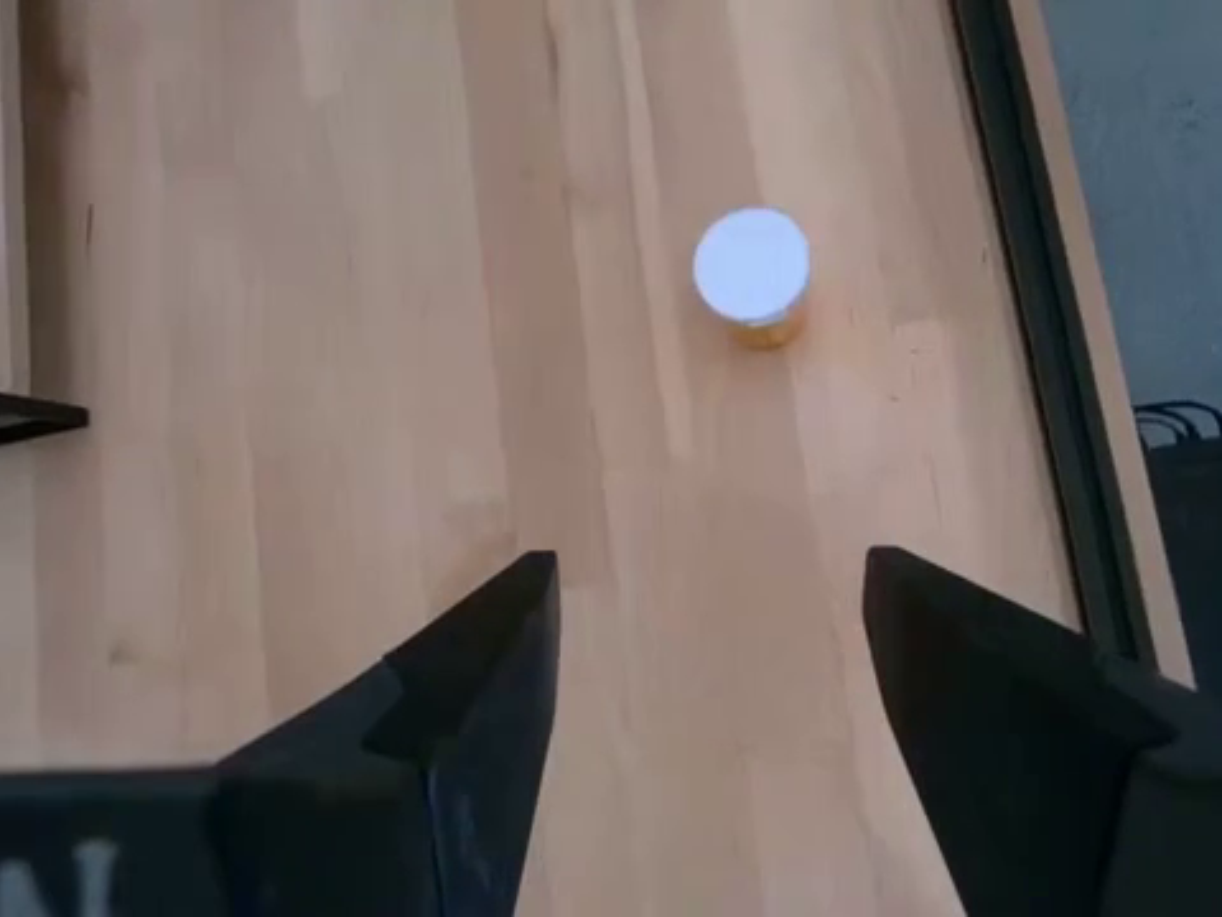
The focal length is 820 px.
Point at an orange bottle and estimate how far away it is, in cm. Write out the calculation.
Pixel: (749, 276)
Edges: (693, 277), (810, 277)
Size in the image = 810 - 693 = 117 px
Real size ≈ 4.5 cm
Distance = focal length * real size / size in the image = 820 * 4.5 / 117 = 31.5 cm
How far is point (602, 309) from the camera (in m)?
0.399
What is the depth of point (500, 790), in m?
0.078
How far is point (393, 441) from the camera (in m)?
0.415
